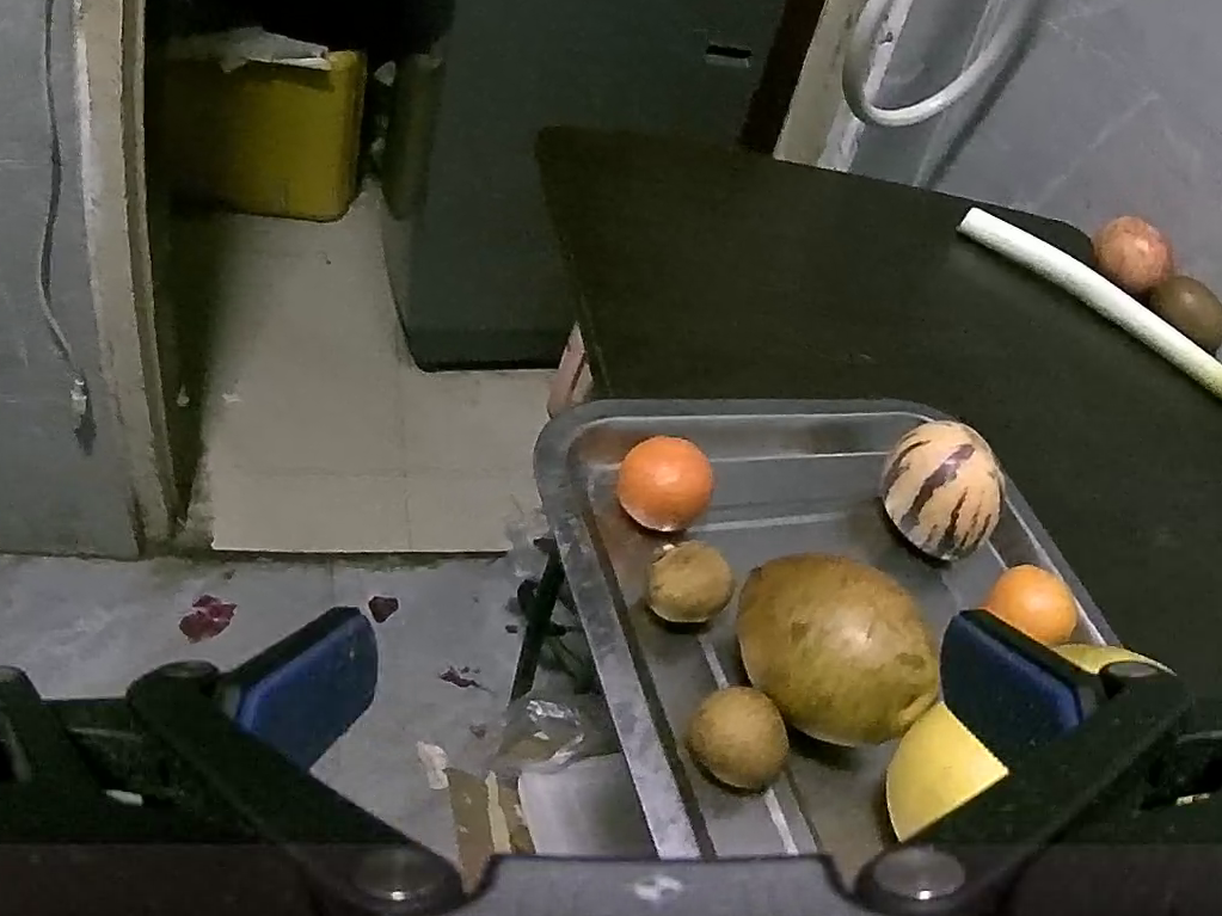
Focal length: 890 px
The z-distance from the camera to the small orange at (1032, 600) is 30 centimeters.
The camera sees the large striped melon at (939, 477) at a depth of 33 centimeters.
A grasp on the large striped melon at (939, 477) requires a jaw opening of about 5 centimeters.
